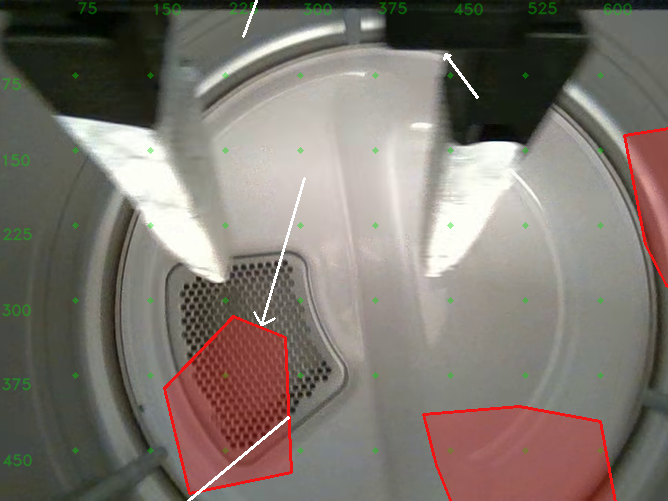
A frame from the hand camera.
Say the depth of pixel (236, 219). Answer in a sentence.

Measured from the camera, pixel (236, 219) is 532 mm away.

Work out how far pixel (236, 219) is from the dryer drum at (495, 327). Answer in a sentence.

The distance of pixel (236, 219) from the dryer drum at (495, 327) is about 329 mm.

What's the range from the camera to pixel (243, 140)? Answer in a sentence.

Pixel (243, 140) sits 545 mm from the camera.

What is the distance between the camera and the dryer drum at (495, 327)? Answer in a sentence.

In this image, the depth of the dryer drum at (495, 327) is roughly 522 mm.

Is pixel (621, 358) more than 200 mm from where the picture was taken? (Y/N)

Y.

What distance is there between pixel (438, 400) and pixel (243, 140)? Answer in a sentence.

A straight line from pixel (438, 400) to pixel (243, 140) would be 378 mm long.

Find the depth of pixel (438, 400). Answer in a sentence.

The distance from the camera to pixel (438, 400) is 509 mm.

